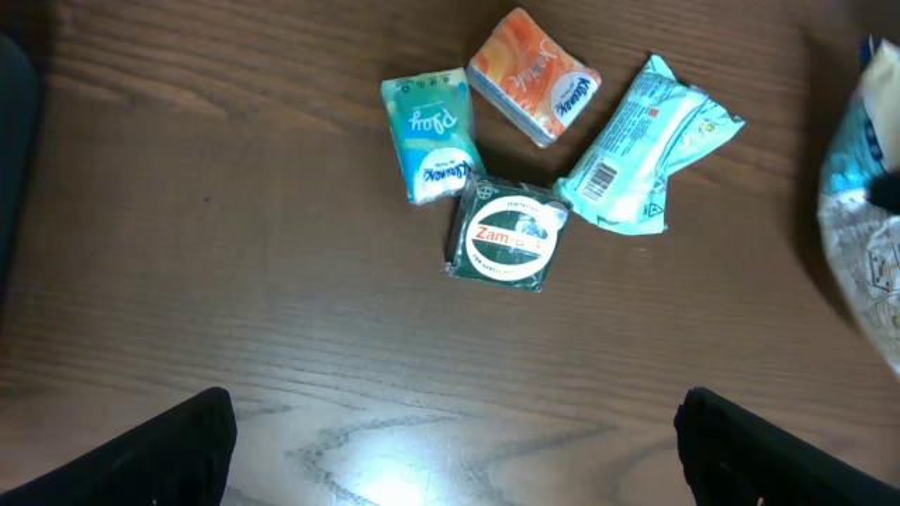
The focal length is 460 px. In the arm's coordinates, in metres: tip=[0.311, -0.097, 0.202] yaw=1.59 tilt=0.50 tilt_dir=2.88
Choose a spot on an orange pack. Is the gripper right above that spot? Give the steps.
Orange pack: at (539, 85)
Going straight down, the gripper lands at: (403, 310)
Gap right in the picture: about 0.081 m
Gap up in the picture: about 0.143 m
Picture right, in the arm's axes = (cos(yaw), sin(yaw)) = (cos(1.59), sin(1.59)) = (-0.019, 1.000)
Picture up, in the arm's axes = (-sin(yaw), cos(yaw)) = (-1.000, -0.019)
Move = gap right * picture right + gap up * picture up = 0.081 * (-0.019, 1.000) + 0.143 * (-1.000, -0.019) = (-0.145, 0.078) m
New position = tip + move = (0.311, -0.097) + (-0.145, 0.078) = (0.166, -0.019) m
Distance to move = sqrt((-0.145)^2 + 0.078^2) = 0.165 m
Lined up (within 0.02 m)? 0.165 >= 0.02, so no
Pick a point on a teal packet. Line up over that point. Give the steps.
Teal packet: at (670, 125)
Going straight down, the gripper lands at: (403, 310)
Gap right in the picture: about 0.165 m
Gap up in the picture: about 0.121 m
Picture right, in the arm's axes = (cos(yaw), sin(yaw)) = (cos(1.59), sin(1.59)) = (-0.019, 1.000)
Picture up, in the arm's axes = (-sin(yaw), cos(yaw)) = (-1.000, -0.019)
Move = gap right * picture right + gap up * picture up = 0.165 * (-0.019, 1.000) + 0.121 * (-1.000, -0.019) = (-0.124, 0.163) m
New position = tip + move = (0.311, -0.097) + (-0.124, 0.163) = (0.187, 0.066) m
Distance to move = sqrt((-0.124)^2 + 0.163^2) = 0.205 m
Already lined up (within 0.02 m)? 0.205 >= 0.02, so no
